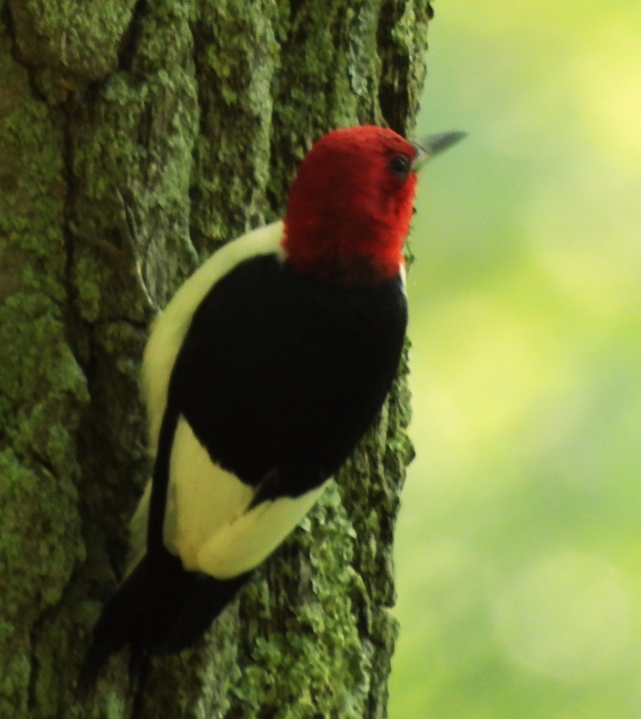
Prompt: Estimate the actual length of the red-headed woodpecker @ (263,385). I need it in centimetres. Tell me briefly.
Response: Looks like 20.5 centimeters.

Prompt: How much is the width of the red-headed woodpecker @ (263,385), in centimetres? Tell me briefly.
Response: Somewhere near 7.7 centimeters.

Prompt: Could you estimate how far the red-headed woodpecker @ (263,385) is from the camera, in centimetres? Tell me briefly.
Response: The depth is 50.1 centimeters.

